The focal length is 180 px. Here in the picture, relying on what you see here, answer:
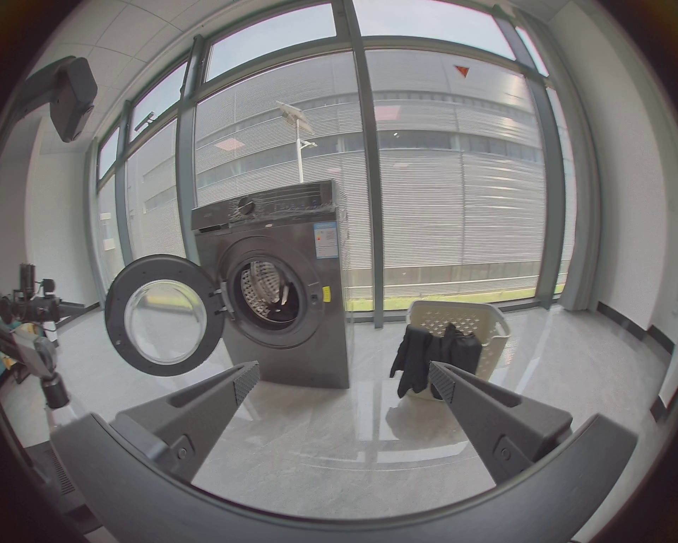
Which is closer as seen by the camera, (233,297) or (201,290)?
(201,290)

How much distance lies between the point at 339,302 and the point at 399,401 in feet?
1.652

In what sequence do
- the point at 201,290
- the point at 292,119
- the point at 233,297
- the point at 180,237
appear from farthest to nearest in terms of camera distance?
the point at 180,237, the point at 292,119, the point at 233,297, the point at 201,290

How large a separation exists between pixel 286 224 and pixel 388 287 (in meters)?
0.882

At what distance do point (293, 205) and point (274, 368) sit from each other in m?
0.681

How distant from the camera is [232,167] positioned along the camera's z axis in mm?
1134

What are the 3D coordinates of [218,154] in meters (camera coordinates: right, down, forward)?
(-0.949, -0.908, 1.119)

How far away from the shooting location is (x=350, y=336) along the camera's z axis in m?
0.774

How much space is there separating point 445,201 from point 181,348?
153.2 cm

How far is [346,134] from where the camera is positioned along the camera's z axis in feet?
3.199

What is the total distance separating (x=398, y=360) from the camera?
1.976 feet

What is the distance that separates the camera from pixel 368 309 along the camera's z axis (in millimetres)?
1296

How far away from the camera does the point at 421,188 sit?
1.015 m

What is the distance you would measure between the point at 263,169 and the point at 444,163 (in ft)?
3.892

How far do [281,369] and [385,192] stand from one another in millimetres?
1102

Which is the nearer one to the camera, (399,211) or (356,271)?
(399,211)

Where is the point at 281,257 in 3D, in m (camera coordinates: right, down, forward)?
(-0.193, -0.045, 0.595)

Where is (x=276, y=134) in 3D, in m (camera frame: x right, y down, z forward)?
(-0.430, -0.929, 1.030)

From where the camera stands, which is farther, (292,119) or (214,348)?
(292,119)

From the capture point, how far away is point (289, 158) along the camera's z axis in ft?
3.506

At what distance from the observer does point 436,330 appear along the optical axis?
0.757 m

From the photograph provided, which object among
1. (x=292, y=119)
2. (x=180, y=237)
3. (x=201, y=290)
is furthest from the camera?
(x=180, y=237)

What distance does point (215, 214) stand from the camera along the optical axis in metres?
0.569
